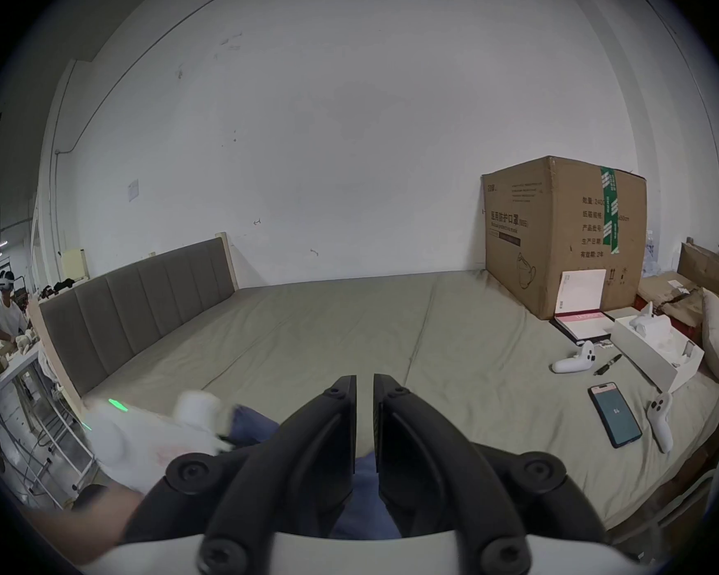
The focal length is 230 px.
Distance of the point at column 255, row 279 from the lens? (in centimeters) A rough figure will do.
139 cm.
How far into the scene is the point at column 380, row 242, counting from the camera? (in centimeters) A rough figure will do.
Approximately 120 cm.
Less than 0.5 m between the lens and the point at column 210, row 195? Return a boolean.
false
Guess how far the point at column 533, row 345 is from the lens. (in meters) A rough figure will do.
The camera is 0.49 m from the point at column 533, row 345.
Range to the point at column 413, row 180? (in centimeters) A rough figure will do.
About 107 cm.
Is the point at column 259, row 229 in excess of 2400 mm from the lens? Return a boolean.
false
